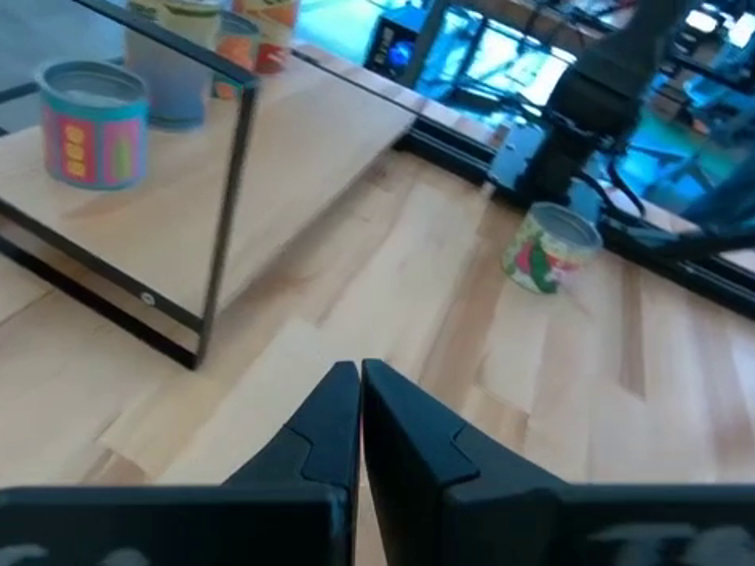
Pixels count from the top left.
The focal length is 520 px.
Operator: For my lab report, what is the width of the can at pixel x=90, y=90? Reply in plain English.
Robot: The can at pixel x=90, y=90 has a width of 0.059 m.
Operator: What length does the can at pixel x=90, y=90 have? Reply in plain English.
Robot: The span of the can at pixel x=90, y=90 along its longest direction is 0.084 m.
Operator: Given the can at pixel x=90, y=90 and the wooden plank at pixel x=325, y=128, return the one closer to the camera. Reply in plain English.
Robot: Of the can at pixel x=90, y=90 and the wooden plank at pixel x=325, y=128, the lower depth value goes to the can.
